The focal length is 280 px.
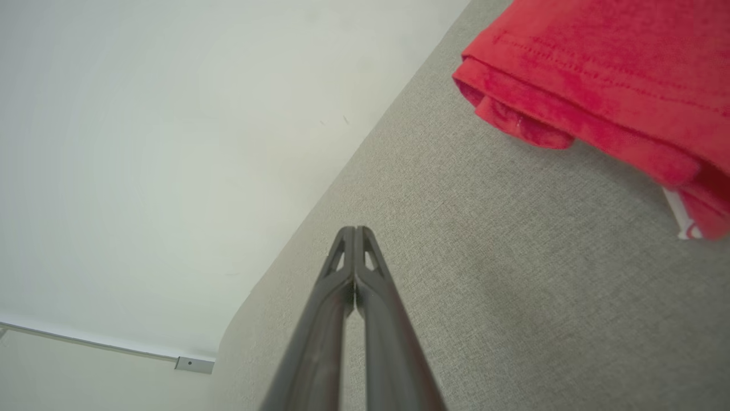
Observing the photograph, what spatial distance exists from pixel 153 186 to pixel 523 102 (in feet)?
2.201

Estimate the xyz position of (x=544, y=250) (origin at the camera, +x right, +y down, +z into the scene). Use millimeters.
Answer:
(95, 25, 147)

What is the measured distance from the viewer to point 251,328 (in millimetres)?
465

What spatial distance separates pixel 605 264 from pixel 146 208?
74.4 centimetres

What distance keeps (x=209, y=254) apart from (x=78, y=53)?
18.09 inches

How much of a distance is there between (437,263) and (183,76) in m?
0.523

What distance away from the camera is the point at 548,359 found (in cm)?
12.8

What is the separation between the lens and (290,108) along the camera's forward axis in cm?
52.9

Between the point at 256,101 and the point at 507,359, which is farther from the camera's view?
the point at 256,101

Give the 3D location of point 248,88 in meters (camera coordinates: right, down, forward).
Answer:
(-0.206, -0.205, 0.500)

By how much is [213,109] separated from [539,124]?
54.8cm

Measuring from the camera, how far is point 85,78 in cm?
44.5

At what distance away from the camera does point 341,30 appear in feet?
1.508

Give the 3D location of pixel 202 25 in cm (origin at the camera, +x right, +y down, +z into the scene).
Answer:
(-25.7, -28.2, 43.7)

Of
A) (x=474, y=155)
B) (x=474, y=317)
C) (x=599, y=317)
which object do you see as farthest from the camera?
(x=474, y=155)

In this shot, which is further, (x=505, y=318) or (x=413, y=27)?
(x=413, y=27)

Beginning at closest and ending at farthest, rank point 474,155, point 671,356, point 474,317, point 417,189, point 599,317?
point 671,356
point 599,317
point 474,317
point 474,155
point 417,189

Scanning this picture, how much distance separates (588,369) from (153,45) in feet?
2.077

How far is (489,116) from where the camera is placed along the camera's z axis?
13.3 cm

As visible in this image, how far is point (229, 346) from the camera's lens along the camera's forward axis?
0.542 metres

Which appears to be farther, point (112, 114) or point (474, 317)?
point (112, 114)

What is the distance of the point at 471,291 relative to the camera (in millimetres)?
170

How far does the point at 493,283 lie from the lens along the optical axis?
16.2 cm
